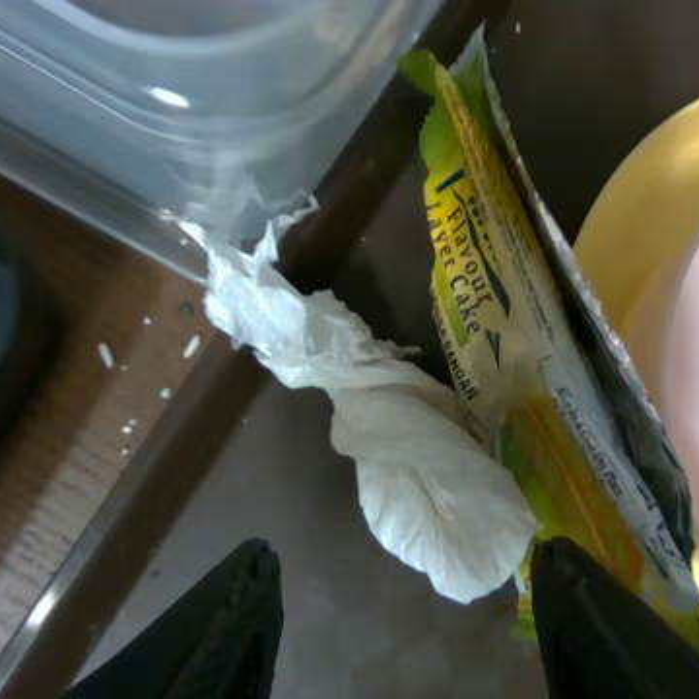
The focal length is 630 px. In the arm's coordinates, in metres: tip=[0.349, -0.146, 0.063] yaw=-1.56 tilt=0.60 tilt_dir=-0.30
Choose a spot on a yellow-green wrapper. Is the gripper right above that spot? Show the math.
Yellow-green wrapper: pixel (503, 350)
Spot straight below the gripper: (342, 510)
Gap right in the picture ~ 0.032 m
Gap up in the picture ~ 0.039 m
Picture right, in the arm's axes = (cos(yaw), sin(yaw)) = (cos(-1.56), sin(-1.56)) = (0.011, -1.000)
Picture up, in the arm's axes = (-sin(yaw), cos(yaw)) = (1.000, 0.011)
Move = gap right * picture right + gap up * picture up = 0.032 * (0.011, -1.000) + 0.039 * (1.000, 0.011) = (0.039, -0.032) m
New position = tip + move = (0.349, -0.146) + (0.039, -0.032) = (0.388, -0.178) m
Length of the move = sqrt(0.039**2 + (-0.032)**2) = 0.050 m
Lined up (within 0.02 m)? 0.050 >= 0.02, so no
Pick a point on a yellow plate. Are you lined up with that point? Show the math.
Yellow plate: pixel (639, 195)
Spot straight below the gripper: (342, 510)
Gap right in the picture ~ 0.076 m
Gap up in the picture ~ 0.083 m
Picture right, in the arm's axes = (cos(yaw), sin(yaw)) = (cos(-1.56), sin(-1.56)) = (0.011, -1.000)
Picture up, in the arm's axes = (-sin(yaw), cos(yaw)) = (1.000, 0.011)
Move = gap right * picture right + gap up * picture up = 0.076 * (0.011, -1.000) + 0.083 * (1.000, 0.011) = (0.084, -0.075) m
New position = tip + move = (0.349, -0.146) + (0.084, -0.075) = (0.433, -0.221) m
Length of the move = sqrt(0.084**2 + (-0.075)**2) = 0.113 m
Lined up (within 0.02 m)? 0.113 >= 0.02, so no
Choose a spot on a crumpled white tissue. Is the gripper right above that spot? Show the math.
Crumpled white tissue: pixel (379, 447)
Spot straight below the gripper: (342, 510)
Gap right in the picture ~ 0.004 m
Gap up in the picture ~ 0.017 m
Picture right, in the arm's axes = (cos(yaw), sin(yaw)) = (cos(-1.56), sin(-1.56)) = (0.011, -1.000)
Picture up, in the arm's axes = (-sin(yaw), cos(yaw)) = (1.000, 0.011)
Move = gap right * picture right + gap up * picture up = 0.004 * (0.011, -1.000) + 0.017 * (1.000, 0.011) = (0.017, -0.004) m
New position = tip + move = (0.349, -0.146) + (0.017, -0.004) = (0.366, -0.150) m
Length of the move = sqrt(0.017**2 + (-0.004)**2) = 0.017 m
Lined up (within 0.02 m)? 0.017 < 0.02, so yes
